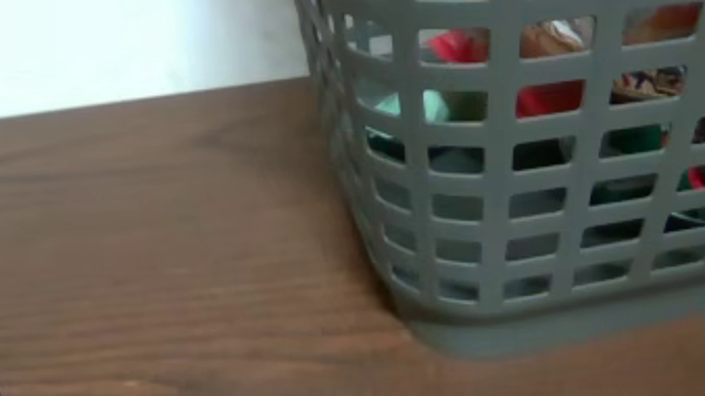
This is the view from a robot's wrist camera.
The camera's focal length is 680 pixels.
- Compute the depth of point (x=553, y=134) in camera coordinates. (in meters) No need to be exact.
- approximately 0.24 m
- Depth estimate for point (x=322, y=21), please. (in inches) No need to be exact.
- approximately 11 in
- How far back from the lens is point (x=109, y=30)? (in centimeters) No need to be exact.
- approximately 57 cm
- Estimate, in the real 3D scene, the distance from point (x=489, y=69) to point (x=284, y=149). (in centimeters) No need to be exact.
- approximately 30 cm
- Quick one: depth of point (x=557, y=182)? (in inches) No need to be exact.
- approximately 10 in
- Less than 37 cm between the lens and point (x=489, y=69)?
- yes
